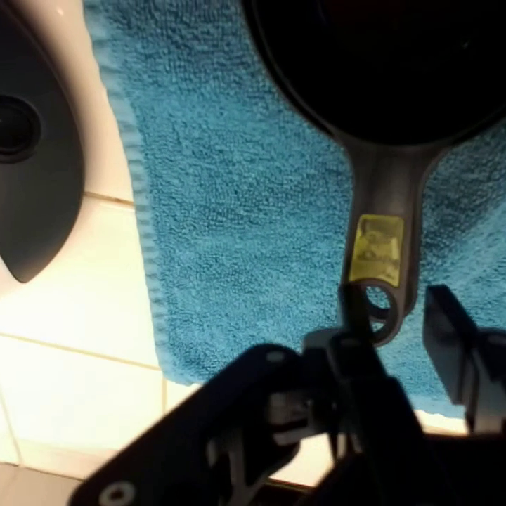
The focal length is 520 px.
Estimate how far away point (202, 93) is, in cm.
19.0
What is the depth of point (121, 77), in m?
0.192
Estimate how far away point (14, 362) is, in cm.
31.7
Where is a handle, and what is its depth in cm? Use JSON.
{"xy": [391, 167], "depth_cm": 15.7}
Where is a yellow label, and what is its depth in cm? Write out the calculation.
Position in the image: (378, 234)
Edge pixels: (374, 278), (382, 215)
Apparent size = sqrt((382 - 374)^2 + (278 - 215)^2) = 64 px
True size ≈ 2.1 cm
Distance from the camera = focal length * true size / apparent size = 520 * 2.1 / 64 = 17.1 cm
